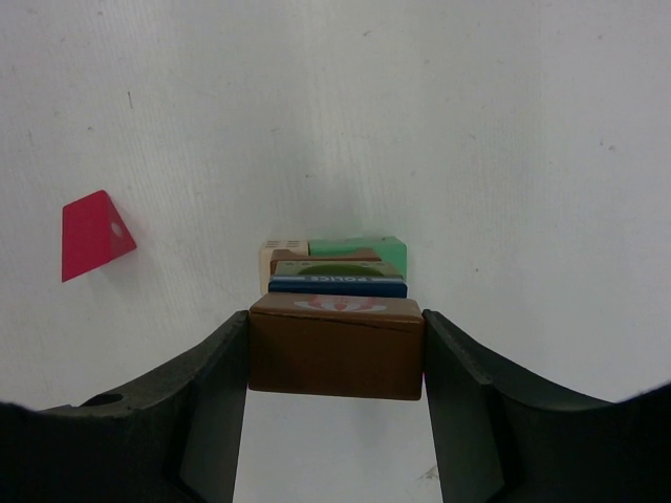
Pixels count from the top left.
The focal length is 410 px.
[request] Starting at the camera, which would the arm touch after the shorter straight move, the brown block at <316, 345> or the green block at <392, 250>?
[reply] the brown block
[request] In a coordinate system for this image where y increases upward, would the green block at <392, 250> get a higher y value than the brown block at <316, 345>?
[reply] yes
